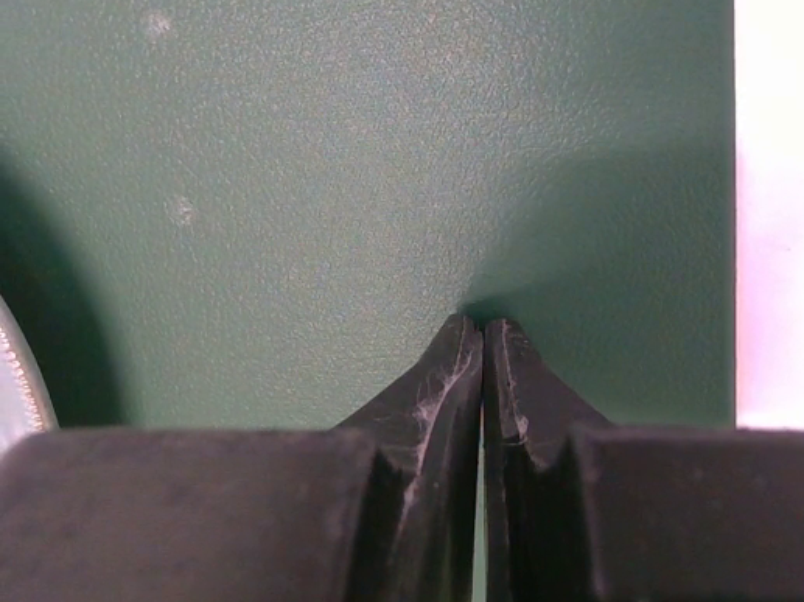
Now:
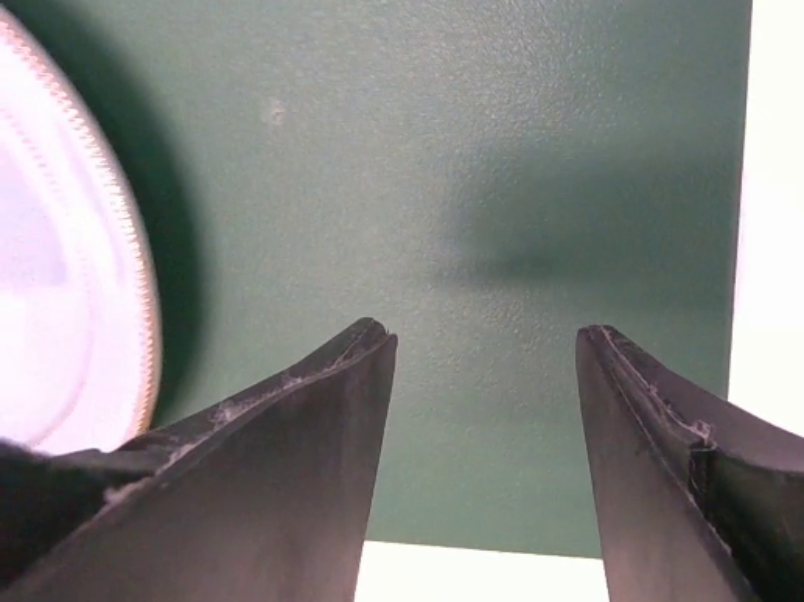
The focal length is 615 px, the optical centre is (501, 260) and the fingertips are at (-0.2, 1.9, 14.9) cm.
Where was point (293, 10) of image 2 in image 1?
[190, 90]
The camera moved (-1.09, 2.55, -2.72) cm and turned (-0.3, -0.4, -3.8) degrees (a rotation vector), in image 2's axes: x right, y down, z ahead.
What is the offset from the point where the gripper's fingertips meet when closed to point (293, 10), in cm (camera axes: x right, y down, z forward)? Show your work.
In image 1: (190, 90)
Lens distortion: small
Without the rotation = (190, 90) rotated by (0.3, 0.4, 3.8) degrees = (207, 67)
Shift in x = 207 - 293 = -86 px
Pixels from centre = 207 - 501 = -294 px
Depth = (focal length * move right - pixels from centre * move ahead) / shift = (615 * (-1.09) - (-294) * (-2.72)) / (-86) = (-670.35 - 799.68) / (-86) = -1470.03 / (-86) = 17.1 cm
Right of the camera ~ -5.9 cm
Down from the camera ~ -7.1 cm
From the fingertips = (right, down, depth) - fingertips = (-5.9, -7.1, 17.1) - (-0.2, 1.9, 14.9) = (-5.7, -9.0, 2.2) cm
Between the fingers? no
